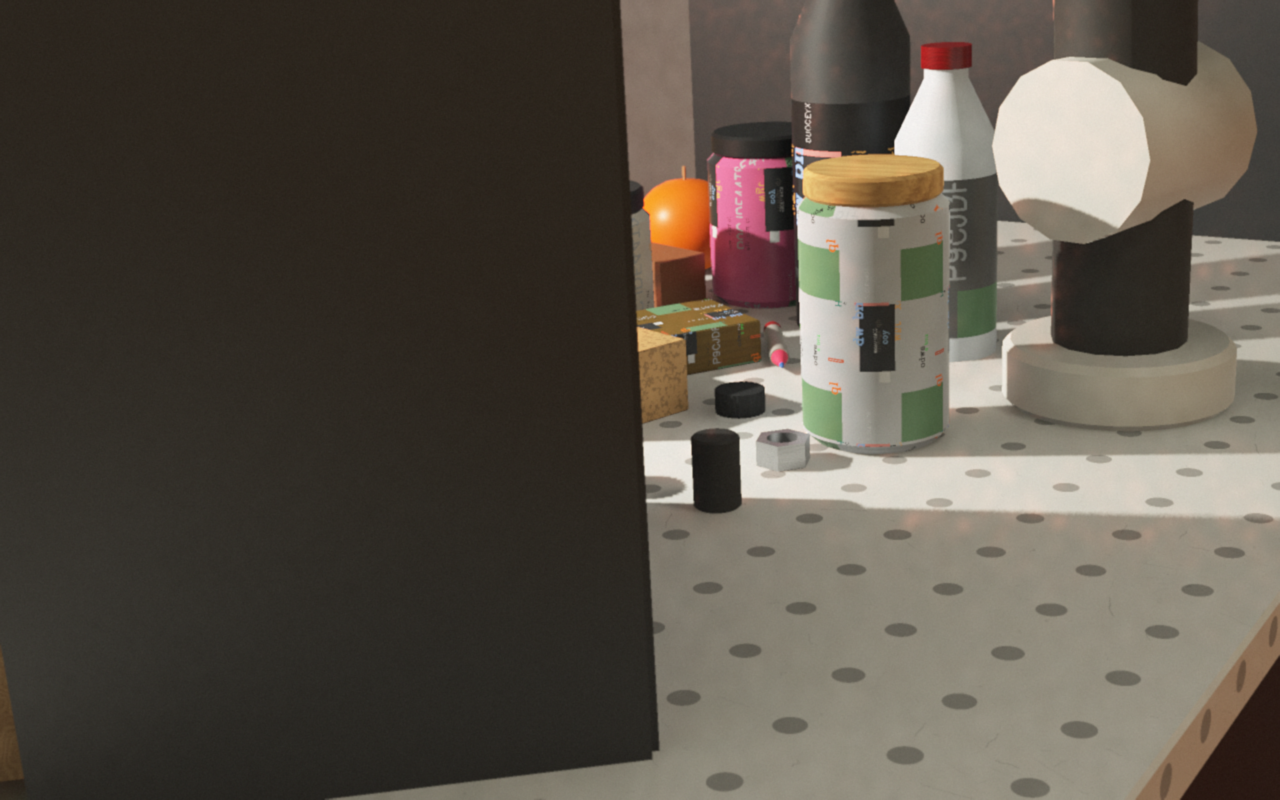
Query: From the cap at column 740, row 399, how far is the nut at column 783, row 450?
[A] 9 cm [B] 49 cm [C] 16 cm [D] 28 cm
Result: A
Query: Work out how far the cylinder at column 716, row 470 is from the camera's viewpoint.
[A] 40 cm [B] 83 cm
Result: B
Query: Measure how much further back the jar at column 752, row 215 is relative to the nut at column 783, row 450.
[A] 59 cm [B] 30 cm
Result: B
Query: Is the gap between the camera and the cap at column 740, row 399 smaller than 50 cm?
[A] No [B] Yes
Result: A
Query: How far into the scene is the spot at column 481, row 271, counting from the camera?
[A] 56 cm [B] 40 cm
Result: A
Query: How far apart, point to point, are the cylinder at column 716, row 470 and the spot at column 428, row 674?
[A] 82 cm [B] 47 cm [C] 27 cm
Result: C
